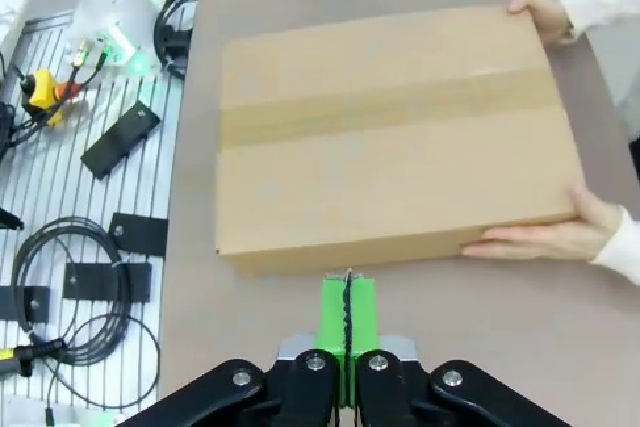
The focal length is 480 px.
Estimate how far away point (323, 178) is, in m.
0.446
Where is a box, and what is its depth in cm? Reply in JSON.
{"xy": [384, 138], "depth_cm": 45.7}
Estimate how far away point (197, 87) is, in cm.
63.5
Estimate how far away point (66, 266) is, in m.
0.680
